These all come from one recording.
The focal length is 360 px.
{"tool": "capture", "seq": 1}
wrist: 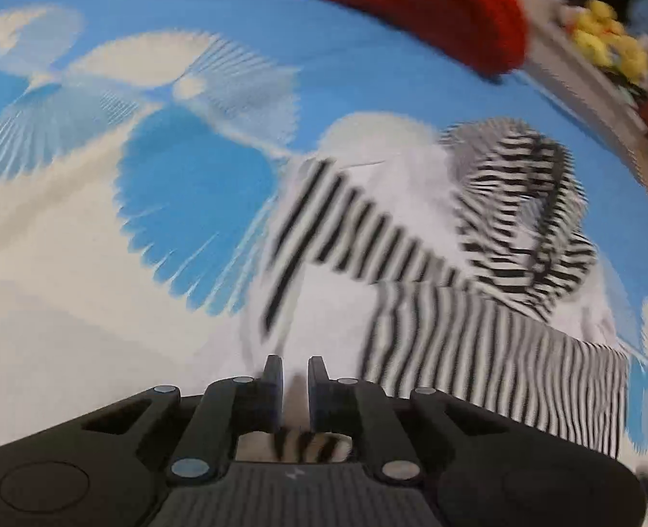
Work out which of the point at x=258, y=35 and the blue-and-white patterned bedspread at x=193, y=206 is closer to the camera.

The blue-and-white patterned bedspread at x=193, y=206

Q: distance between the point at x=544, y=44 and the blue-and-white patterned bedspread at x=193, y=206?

120.1 cm

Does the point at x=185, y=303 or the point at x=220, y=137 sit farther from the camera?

The point at x=220, y=137

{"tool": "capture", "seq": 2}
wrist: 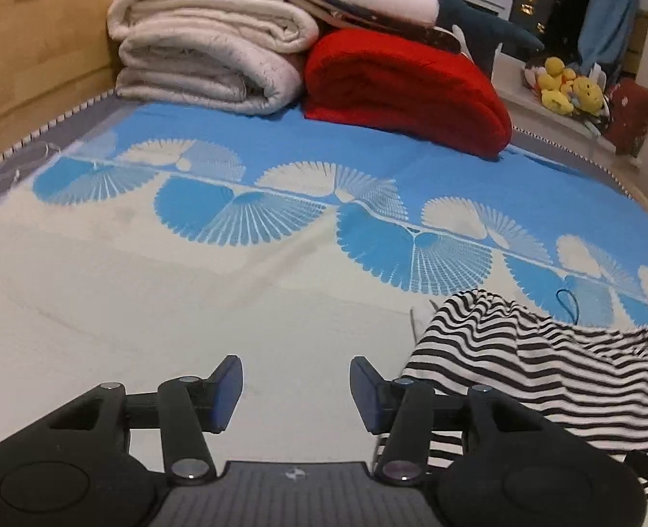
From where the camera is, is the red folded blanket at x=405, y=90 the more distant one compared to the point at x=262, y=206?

Yes

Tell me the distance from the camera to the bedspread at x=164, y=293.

39.2 cm

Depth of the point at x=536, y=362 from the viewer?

32.5 cm

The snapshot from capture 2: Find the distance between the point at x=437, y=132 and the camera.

88.7 cm

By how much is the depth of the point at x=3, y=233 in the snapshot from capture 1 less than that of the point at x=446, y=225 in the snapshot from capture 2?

43.0 cm

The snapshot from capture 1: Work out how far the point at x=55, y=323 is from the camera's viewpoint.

17.3 cm

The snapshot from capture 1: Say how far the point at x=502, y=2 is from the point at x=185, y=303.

65.3 cm

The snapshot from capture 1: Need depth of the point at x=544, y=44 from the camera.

82.6 cm

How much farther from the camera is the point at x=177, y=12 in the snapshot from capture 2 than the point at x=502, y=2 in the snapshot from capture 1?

30.3 cm

